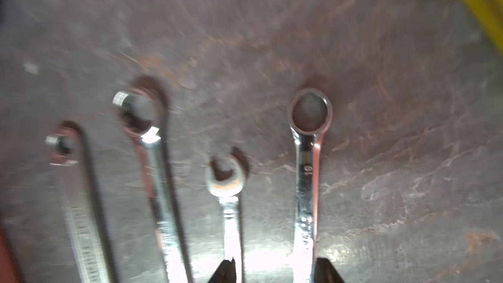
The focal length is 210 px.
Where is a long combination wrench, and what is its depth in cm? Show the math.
Location: (65, 142)
Opposite edges: (70, 238), (104, 229)
Size in the image = √((104 − 70)² + (238 − 229)²) = 35 px
Actual size ≈ 2.8 cm
Depth = focal length × actual size / size in the image = 210 × 2.8 / 35 = 16.8 cm
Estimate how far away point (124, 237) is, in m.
0.170
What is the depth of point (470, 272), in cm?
14.6
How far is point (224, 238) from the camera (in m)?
0.161
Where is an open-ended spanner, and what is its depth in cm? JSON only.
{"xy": [225, 189], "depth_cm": 15.3}
